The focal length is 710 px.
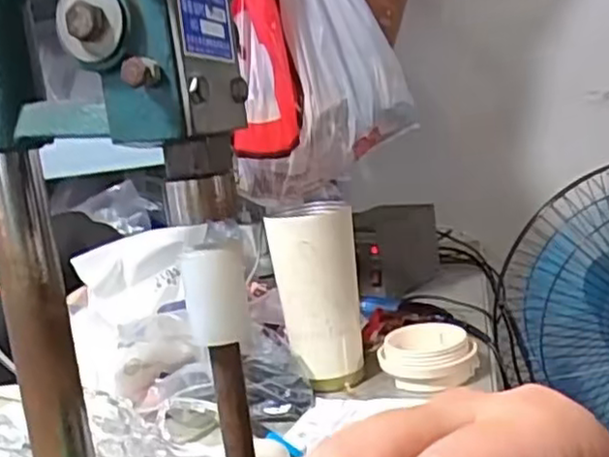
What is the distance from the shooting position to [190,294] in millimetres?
292

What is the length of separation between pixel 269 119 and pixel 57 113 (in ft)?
1.34

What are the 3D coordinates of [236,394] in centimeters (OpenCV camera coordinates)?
(-2.9, 7.1, 30.2)

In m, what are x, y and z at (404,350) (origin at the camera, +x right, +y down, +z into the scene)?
(0.087, 0.107, 0.622)

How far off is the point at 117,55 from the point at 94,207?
64.4cm

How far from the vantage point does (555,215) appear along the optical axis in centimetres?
72.6

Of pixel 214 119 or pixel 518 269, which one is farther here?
pixel 518 269

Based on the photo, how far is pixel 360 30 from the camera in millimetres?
701

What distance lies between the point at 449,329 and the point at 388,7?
408 millimetres

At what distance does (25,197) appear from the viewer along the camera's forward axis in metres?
0.33

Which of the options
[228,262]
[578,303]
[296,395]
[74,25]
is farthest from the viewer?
[578,303]

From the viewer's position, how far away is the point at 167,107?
263 millimetres

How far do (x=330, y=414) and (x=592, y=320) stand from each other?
0.946 ft

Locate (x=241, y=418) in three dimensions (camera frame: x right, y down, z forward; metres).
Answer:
(-0.027, 0.082, 0.304)

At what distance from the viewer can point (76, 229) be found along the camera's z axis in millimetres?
799

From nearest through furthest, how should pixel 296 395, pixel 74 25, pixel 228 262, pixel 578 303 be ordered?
pixel 74 25 < pixel 228 262 < pixel 296 395 < pixel 578 303

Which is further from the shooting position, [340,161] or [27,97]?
[340,161]

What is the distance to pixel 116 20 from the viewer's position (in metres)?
0.26

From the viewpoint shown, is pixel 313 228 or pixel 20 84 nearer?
pixel 20 84

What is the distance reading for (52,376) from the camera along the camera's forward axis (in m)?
0.34

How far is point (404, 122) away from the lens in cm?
77.8

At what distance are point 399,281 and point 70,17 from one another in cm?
69.9

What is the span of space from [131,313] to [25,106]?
35.6cm
